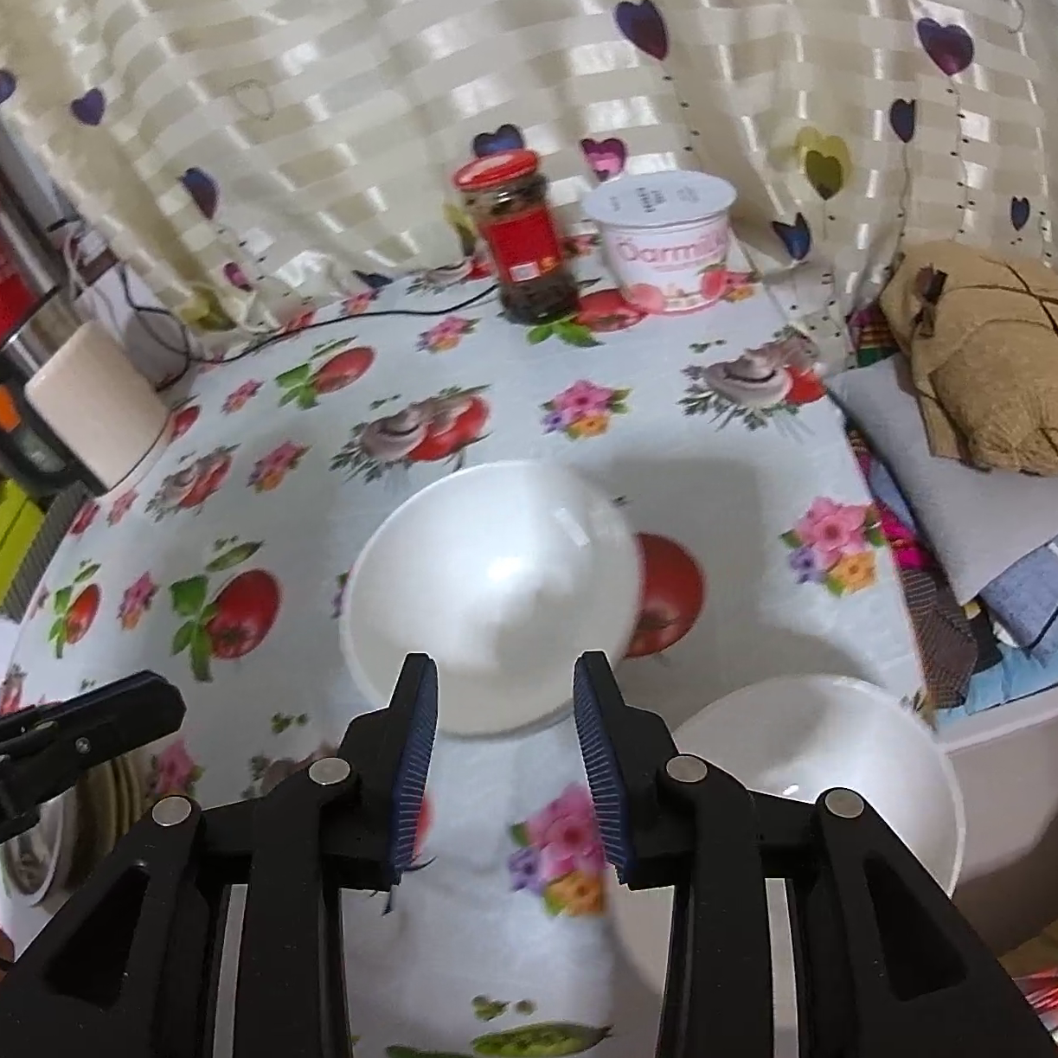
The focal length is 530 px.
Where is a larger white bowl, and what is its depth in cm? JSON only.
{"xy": [493, 600], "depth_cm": 22.0}
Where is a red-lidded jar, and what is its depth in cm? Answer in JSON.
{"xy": [523, 237], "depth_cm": 34.5}
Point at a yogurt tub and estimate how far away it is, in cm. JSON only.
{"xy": [666, 246], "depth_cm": 31.4}
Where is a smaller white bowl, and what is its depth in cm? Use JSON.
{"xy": [839, 773], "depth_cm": 12.9}
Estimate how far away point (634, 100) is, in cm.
34.7
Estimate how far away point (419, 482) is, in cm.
33.7
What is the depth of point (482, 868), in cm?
19.1
